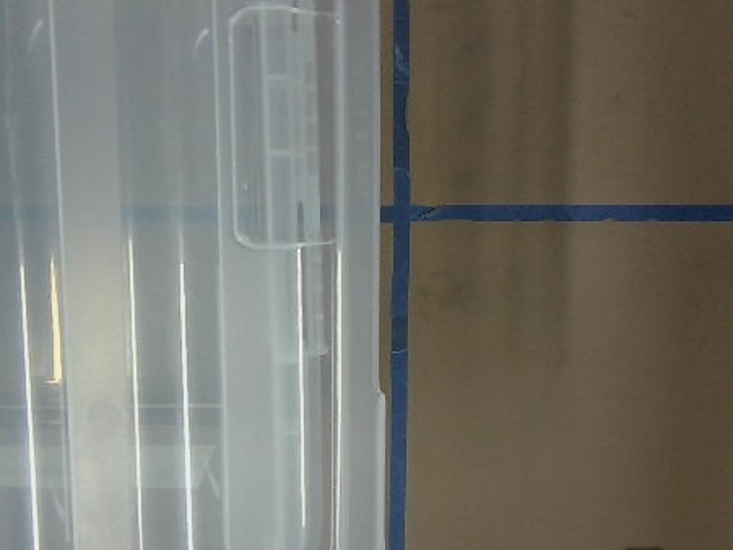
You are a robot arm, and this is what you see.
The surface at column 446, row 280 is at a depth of 457mm.
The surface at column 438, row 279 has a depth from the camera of 457mm.
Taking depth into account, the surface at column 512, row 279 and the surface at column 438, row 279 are 45mm apart.
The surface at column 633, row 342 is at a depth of 459mm.
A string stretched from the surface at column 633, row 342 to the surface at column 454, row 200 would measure 138mm.
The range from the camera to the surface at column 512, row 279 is 457mm.
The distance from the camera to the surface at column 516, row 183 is 451mm.
